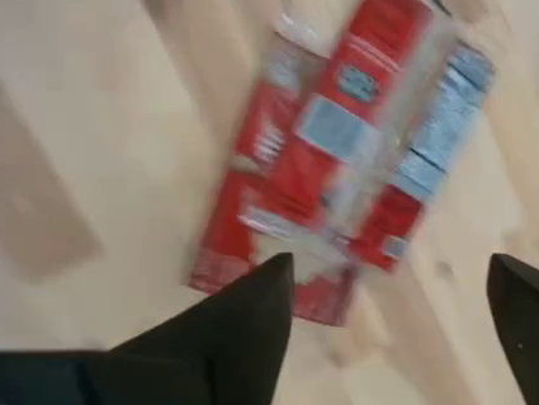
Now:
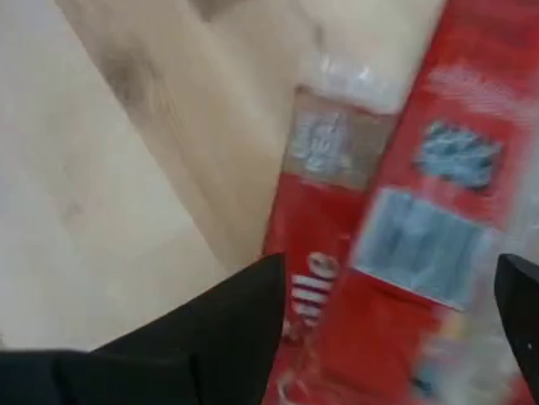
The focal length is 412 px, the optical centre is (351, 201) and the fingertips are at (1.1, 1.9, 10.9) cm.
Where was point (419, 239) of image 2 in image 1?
[332, 124]
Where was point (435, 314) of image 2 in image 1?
[335, 165]
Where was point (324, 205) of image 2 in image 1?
[283, 99]
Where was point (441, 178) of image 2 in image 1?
[349, 94]
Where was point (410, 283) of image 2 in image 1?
[324, 147]
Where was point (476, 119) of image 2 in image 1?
[370, 67]
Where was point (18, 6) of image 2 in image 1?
out of view
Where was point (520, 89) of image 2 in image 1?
[394, 55]
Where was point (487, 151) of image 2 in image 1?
[374, 85]
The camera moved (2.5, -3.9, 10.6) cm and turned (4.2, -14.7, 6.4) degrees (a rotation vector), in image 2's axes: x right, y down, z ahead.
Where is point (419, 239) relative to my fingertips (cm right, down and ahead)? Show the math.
Match in image 1: (332, 124)
Lens distortion: small
Corrected for the turn = (332, 124) rotated by (-4.2, 14.7, -6.4) degrees = (432, 150)
Parallax in y = 150 - 239 = -89 px
Pixels from centre = 150 - 201 = -51 px
Depth = (focal length * move down - pixels from centre * move ahead) / parallax = (412 * (-3.9) - (-51) * 10.6) / (-89) = (-1606.8 - (-540.6)) / (-89) = -1066.2 / (-89) = 12.0 cm
Right of the camera = (x - centre x) * depth / focal length = (419 - 351) * 12.0 / 412 = 2.0 cm
Down from the camera = (y - centre y) * depth / focal length = (239 - 201) * 12.0 / 412 = 1.1 cm
Offset = (right, down, depth) - fingertips = (2.0, 1.1, 12.0) - (1.1, 1.9, 10.9) = (0.9, -0.8, 1.1) cm
If I closed now, would that point be between the fingertips? maybe
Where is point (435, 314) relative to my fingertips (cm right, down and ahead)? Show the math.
Match in image 1: (335, 165)
Lens distortion: small
Corrected for the turn = (335, 165) rotated by (-4.2, 14.7, -6.4) degrees = (440, 191)
Parallax in y = 191 - 314 = -123 px
Pixels from centre = 191 - 201 = -10 px
Depth = (focal length * move down - pixels from centre * move ahead) / parallax = (412 * (-3.9) - (-10) * 10.6) / (-123) = (-1606.8 - (-106)) / (-123) = -1500.8 / (-123) = 12.2 cm
Right of the camera = (x - centre x) * depth / focal length = (435 - 351) * 12.2 / 412 = 2.5 cm
Down from the camera = (y - centre y) * depth / focal length = (314 - 201) * 12.2 / 412 = 3.3 cm
Offset = (right, down, depth) - fingertips = (2.5, 3.3, 12.2) - (1.1, 1.9, 10.9) = (1.4, 1.4, 1.3) cm
If I closed now, would that point be between the fingertips? no
